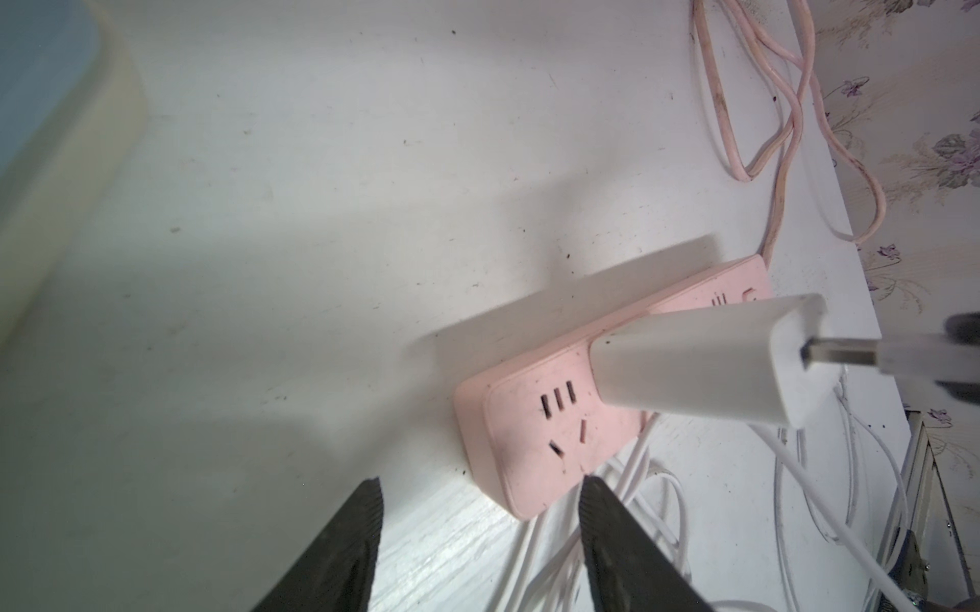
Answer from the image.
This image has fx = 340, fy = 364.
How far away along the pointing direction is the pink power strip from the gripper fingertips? 2.4 cm
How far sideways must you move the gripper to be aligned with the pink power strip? right by 2.0 cm
